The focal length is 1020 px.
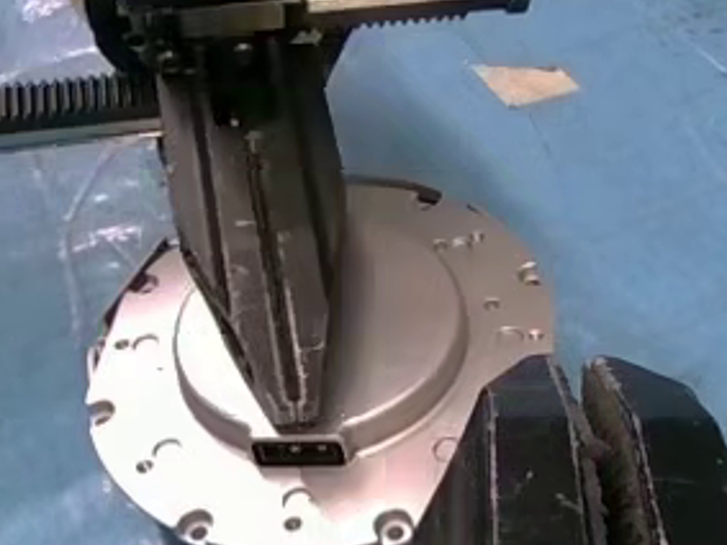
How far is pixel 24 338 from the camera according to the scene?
0.266 meters

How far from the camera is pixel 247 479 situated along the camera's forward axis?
0.182 metres

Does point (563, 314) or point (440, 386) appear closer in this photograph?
point (440, 386)

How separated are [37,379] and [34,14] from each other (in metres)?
0.192

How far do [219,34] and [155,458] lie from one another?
77 mm

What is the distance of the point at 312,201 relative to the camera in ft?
0.597

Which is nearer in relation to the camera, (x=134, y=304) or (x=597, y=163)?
(x=134, y=304)

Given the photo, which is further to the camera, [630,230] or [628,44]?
[628,44]

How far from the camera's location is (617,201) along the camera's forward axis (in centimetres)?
27.8

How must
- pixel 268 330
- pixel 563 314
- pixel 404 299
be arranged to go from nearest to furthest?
1. pixel 268 330
2. pixel 404 299
3. pixel 563 314

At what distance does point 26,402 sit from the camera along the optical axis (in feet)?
0.818

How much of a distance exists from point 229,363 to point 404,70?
0.568 ft

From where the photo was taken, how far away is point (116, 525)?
22.0 cm

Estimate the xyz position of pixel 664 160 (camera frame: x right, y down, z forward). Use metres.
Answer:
(0.087, -0.032, 0.288)

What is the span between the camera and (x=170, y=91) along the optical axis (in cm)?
18.7

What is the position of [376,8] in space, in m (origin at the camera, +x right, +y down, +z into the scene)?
(0.003, -0.047, 0.182)

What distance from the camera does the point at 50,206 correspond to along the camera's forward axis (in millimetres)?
305

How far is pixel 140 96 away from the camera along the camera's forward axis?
0.654ft

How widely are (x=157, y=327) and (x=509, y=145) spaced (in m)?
0.137

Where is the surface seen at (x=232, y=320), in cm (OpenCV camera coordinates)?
(-2.2, 0.8, 17.4)

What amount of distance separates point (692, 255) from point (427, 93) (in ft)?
0.355

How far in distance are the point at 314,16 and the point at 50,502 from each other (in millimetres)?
121

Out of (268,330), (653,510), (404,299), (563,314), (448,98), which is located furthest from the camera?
(448,98)
